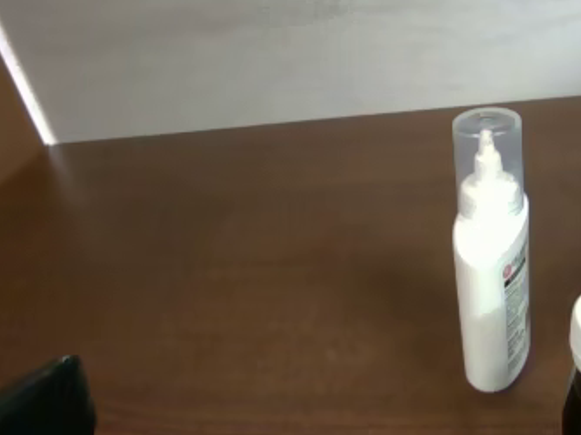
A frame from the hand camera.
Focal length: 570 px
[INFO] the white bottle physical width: 1.3 in
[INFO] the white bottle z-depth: 9.7 in
